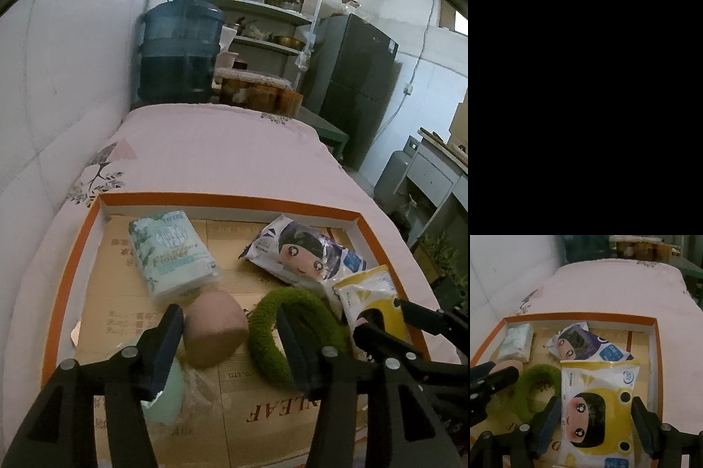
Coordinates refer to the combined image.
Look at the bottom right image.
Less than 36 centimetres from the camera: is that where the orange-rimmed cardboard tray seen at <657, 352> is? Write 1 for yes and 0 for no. 1
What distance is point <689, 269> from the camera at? approx. 48.3 centimetres
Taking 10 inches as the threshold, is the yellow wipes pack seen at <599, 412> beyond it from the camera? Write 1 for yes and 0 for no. 0
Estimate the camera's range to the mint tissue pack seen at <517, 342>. approx. 20.2 centimetres
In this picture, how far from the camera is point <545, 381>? approx. 17.5 centimetres
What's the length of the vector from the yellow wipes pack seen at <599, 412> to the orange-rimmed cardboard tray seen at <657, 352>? approx. 10.2 centimetres
